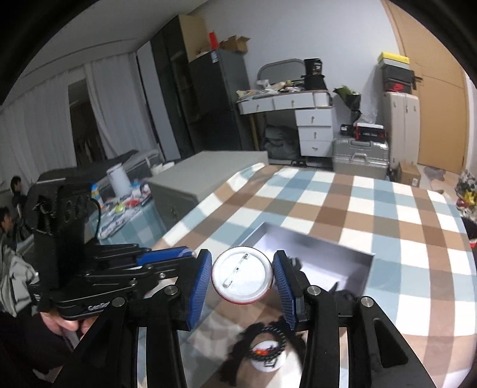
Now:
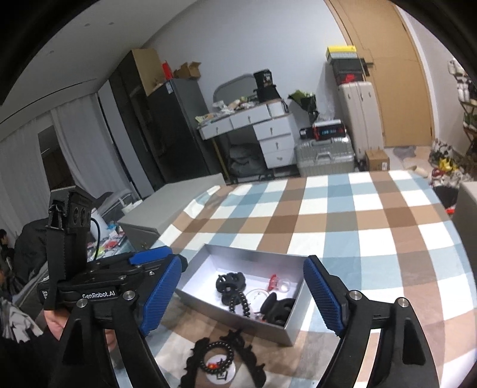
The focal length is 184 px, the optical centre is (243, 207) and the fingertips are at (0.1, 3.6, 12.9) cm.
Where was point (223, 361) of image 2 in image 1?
[274, 348]
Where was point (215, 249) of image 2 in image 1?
[271, 229]
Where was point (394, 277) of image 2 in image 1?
[425, 289]
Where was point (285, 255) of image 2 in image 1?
[342, 248]
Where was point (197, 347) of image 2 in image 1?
[249, 332]
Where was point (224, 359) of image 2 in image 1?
[274, 346]
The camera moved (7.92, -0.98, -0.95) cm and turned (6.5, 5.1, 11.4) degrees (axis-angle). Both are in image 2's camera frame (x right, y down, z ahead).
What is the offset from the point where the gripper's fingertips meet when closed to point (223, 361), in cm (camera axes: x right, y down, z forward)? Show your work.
Match in image 1: (274, 348)
Lens distortion: too large to triangulate
Depth by eye ≈ 16.1 cm
Right of the camera ≈ -2.3 cm
Down from the camera ≈ 18.4 cm
From the fingertips = (right, down, depth) - fingertips = (-2.3, 18.4, 16.1) - (0.1, 3.6, 12.9) = (-2.4, 14.8, 3.2) cm
Between the fingers? no
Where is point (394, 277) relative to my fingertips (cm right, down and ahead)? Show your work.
Match in image 1: (425, 289)
Lens distortion: too large to triangulate
Depth by eye ≈ 17.6 cm
Right of the camera ≈ 20.9 cm
Down from the camera ≈ 9.7 cm
From the fingertips = (right, down, depth) - fingertips = (20.9, 9.7, 17.6) - (0.1, 3.6, 12.9) = (20.8, 6.1, 4.7) cm
Between the fingers? no
